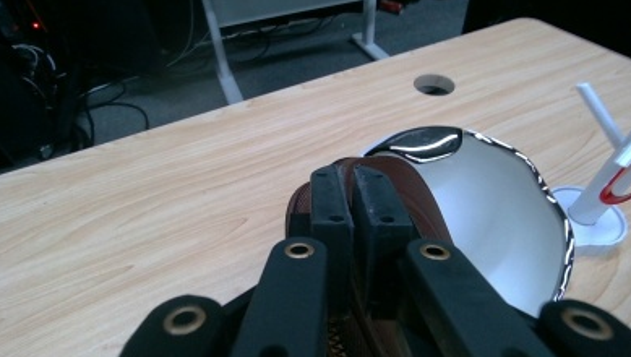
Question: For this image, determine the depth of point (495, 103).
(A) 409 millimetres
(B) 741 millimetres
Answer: (A)

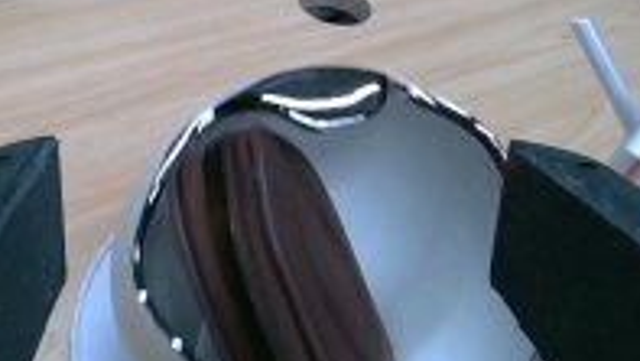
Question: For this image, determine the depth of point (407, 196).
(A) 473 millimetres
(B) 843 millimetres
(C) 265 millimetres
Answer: (C)

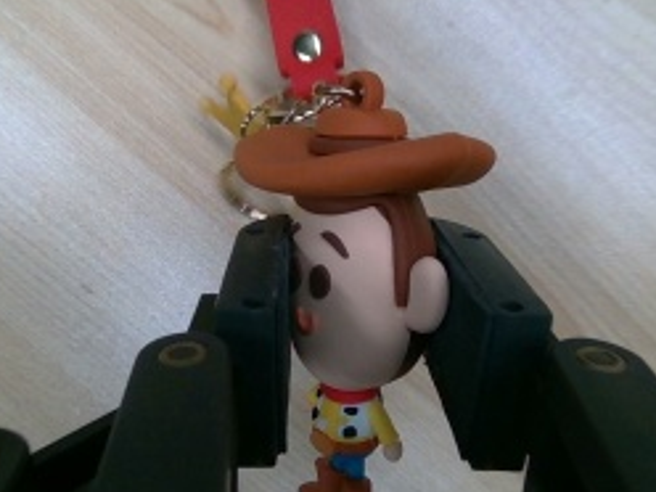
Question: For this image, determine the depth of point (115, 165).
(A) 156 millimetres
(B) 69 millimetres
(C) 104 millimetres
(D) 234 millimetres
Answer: (A)

